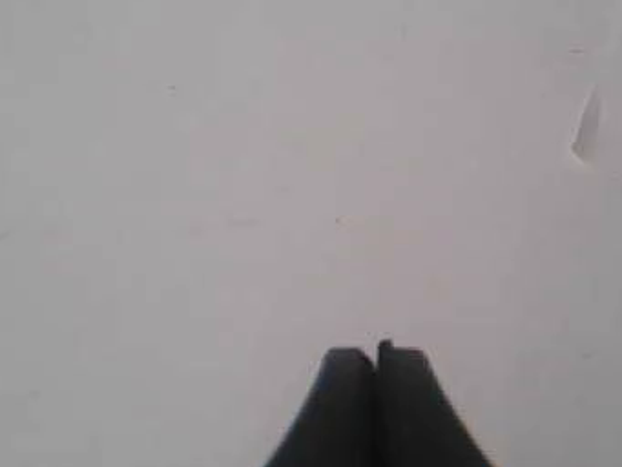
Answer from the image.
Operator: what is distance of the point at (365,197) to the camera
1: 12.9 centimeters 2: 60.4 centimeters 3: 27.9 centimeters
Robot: 3
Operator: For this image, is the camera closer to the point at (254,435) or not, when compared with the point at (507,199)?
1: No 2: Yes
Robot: 2
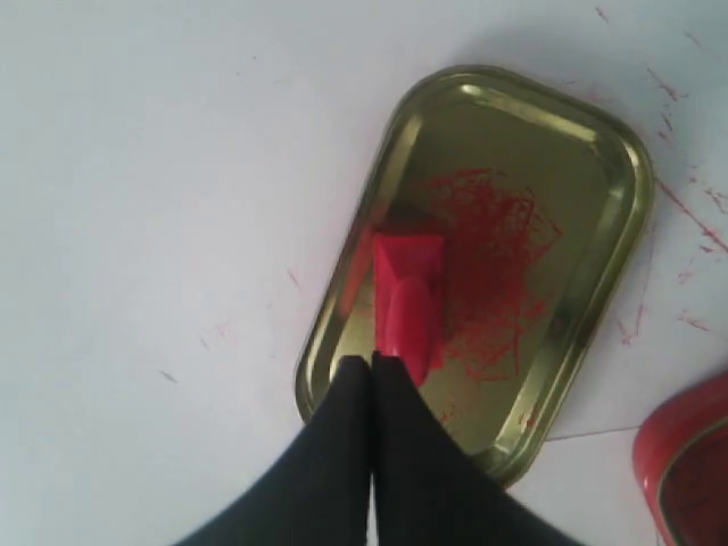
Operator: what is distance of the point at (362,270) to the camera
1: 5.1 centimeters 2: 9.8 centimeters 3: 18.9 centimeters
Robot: 3
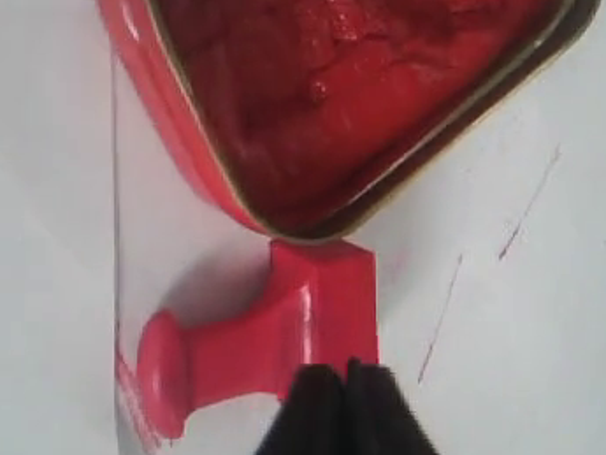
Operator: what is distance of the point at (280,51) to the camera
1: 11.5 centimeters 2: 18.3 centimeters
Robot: 2
